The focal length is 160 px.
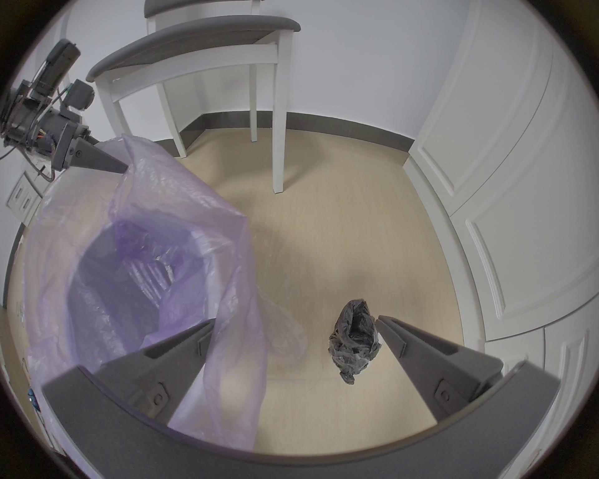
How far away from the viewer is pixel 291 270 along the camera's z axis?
1.236 feet

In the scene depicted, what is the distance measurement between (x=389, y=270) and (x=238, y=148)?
2.380ft

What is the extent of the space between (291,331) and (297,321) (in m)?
0.024

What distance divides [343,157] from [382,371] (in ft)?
2.504

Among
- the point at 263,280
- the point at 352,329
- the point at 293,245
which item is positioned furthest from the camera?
the point at 293,245

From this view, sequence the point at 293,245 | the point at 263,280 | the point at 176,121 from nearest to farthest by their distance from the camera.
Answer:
the point at 263,280, the point at 293,245, the point at 176,121

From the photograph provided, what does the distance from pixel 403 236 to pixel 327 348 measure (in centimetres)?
40.3

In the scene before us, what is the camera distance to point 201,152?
0.590 m

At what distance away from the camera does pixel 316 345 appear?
297 mm

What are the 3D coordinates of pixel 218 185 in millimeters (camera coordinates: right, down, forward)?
(-272, -183, 494)

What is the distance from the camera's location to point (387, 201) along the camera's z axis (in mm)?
539

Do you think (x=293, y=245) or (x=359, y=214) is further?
(x=359, y=214)

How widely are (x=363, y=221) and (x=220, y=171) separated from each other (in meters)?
0.528

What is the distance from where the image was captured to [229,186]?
0.493 meters

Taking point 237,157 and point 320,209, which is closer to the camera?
point 320,209

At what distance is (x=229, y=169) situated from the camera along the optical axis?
54.1cm

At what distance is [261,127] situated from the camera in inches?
28.94

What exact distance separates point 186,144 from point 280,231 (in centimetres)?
65.4

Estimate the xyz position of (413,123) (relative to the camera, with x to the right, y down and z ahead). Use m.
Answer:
(0.618, -0.629, 0.640)

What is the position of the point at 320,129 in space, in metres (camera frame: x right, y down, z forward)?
(0.110, -0.576, 0.747)

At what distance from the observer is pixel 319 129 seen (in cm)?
74.7

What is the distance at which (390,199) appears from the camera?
54.7 centimetres

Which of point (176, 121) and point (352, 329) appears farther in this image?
point (176, 121)
